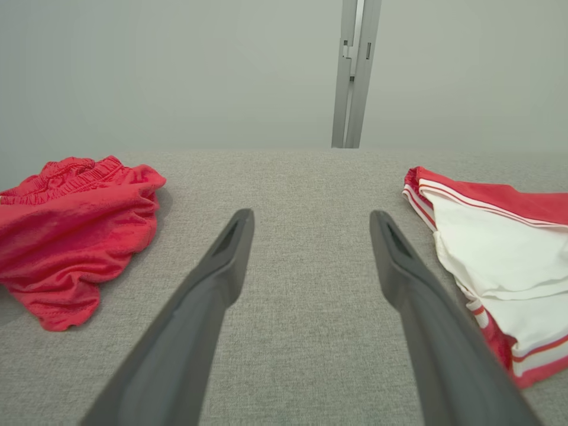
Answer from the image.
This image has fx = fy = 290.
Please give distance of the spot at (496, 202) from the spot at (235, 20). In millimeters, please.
614 mm
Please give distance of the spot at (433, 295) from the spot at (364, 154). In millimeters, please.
404 mm
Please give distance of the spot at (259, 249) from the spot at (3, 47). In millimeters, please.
814 mm
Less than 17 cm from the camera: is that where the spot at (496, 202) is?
no
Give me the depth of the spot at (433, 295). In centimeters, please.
6.9 cm
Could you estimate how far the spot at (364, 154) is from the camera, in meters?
0.446 m
